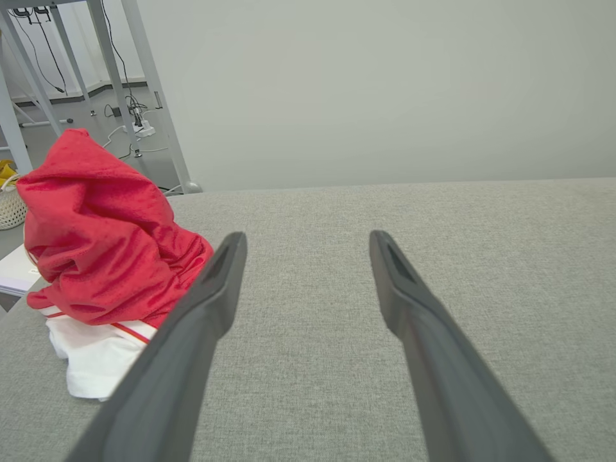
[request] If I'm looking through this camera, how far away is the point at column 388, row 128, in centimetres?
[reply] 62.2 centimetres
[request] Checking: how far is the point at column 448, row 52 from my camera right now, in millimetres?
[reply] 532 millimetres
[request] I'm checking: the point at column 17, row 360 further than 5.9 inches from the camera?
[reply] yes
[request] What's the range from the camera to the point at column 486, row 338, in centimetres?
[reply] 24.7 centimetres
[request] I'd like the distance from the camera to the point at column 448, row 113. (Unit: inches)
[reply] 23.5 inches
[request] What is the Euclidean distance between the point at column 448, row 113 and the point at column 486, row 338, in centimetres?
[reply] 48.5 centimetres
